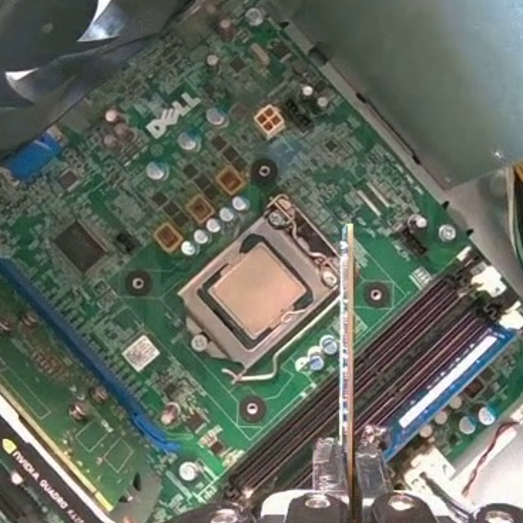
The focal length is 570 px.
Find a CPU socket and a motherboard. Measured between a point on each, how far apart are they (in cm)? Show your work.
CPU socket: pixel (268, 284), depth ≈ 24.8 cm
Motherboard: pixel (126, 285), depth ≈ 24.9 cm
Offset across the image ≈ 6.3 cm
Depth offset = 24.9 − 24.8 = 0.1 cm
Straight-line distance = √(offset across the image² + depth offset²) = √(6.3² + 0.1²) = 6.3 cm
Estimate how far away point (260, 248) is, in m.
0.249
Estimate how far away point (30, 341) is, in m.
0.214
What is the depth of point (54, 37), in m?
0.161
